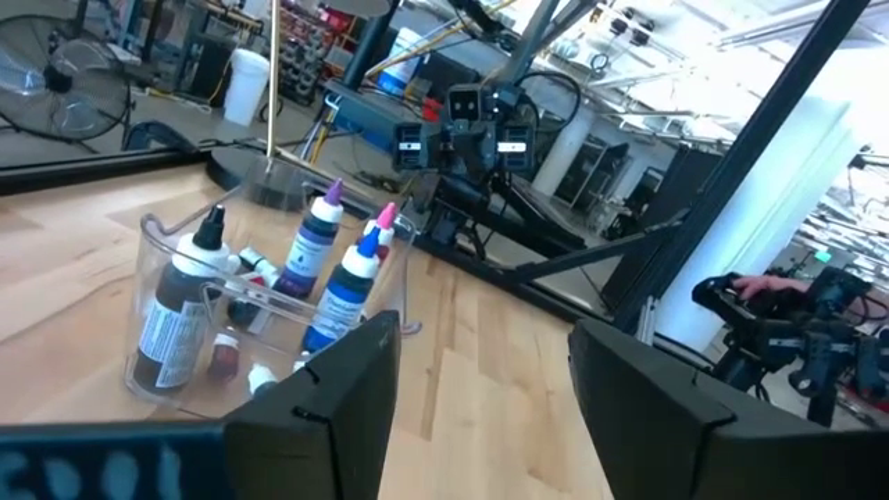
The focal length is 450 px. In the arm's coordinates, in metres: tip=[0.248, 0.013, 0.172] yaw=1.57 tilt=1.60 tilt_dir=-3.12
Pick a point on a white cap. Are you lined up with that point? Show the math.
White cap: pixel (203, 256)
Where the gripper would land, going straight down: below the picture
Error right in the picture ~ -0.120 m
Error up in the picture ~ 0.137 m
Picture right, in the arm's axes = (cos(yaw), sin(yaw)) = (cos(1.57), sin(1.57)) = (0.001, 1.000)
Picture up, in the arm's axes = (-sin(yaw), cos(yaw)) = (-1.000, 0.001)
Move = error right * picture right + error up * picture up = -0.120 * (0.001, 1.000) + 0.137 * (-1.000, 0.001) = (-0.137, -0.120) m
New position = tip + move = (0.248, 0.013) + (-0.137, -0.120) = (0.111, -0.107) m
Length of the move = sqrt((-0.137)**2 + (-0.120)**2) = 0.182 m
Lined up (within 0.02 m)? 0.182 >= 0.02, so no
